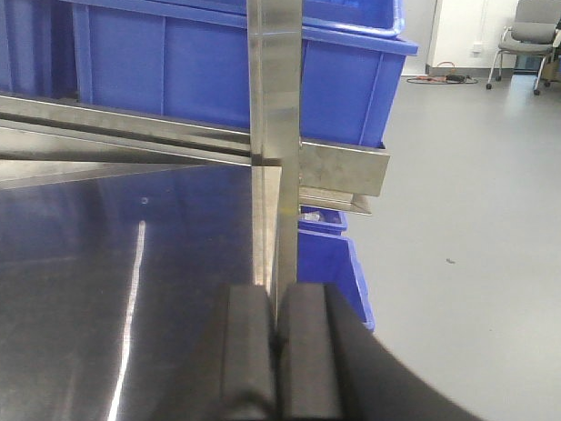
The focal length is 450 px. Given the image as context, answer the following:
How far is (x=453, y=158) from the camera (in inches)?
102.70

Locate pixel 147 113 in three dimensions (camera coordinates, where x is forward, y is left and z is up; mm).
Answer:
(626, 186, 137)

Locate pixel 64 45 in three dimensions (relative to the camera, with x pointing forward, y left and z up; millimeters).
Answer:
(630, 306, 234)

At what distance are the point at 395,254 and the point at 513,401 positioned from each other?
0.698 metres

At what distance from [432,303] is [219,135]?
1128 mm

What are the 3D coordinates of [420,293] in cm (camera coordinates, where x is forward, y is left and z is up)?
(153.2, -47.1, -27.7)

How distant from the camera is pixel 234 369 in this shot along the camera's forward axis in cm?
8.4

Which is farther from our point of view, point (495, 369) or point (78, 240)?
point (495, 369)

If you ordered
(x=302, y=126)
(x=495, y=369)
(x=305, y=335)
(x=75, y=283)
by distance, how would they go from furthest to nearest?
(x=495, y=369) → (x=302, y=126) → (x=75, y=283) → (x=305, y=335)

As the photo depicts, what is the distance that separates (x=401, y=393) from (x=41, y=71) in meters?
0.677

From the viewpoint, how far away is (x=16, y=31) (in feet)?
1.894

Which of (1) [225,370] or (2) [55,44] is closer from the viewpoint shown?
(1) [225,370]

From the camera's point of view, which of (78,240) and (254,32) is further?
(254,32)

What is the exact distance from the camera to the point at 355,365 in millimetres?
83

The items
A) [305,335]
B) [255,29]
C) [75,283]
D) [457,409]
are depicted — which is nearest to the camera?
[457,409]

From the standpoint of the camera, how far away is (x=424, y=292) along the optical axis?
1.536 m

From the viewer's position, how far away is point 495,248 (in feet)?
5.832

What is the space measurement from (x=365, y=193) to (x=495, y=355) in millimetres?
907

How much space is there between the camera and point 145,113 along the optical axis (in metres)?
0.623

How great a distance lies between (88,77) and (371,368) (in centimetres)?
62.8

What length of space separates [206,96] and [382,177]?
267mm

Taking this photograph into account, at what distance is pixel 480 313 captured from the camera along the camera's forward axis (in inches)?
56.70

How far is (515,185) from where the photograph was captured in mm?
2276
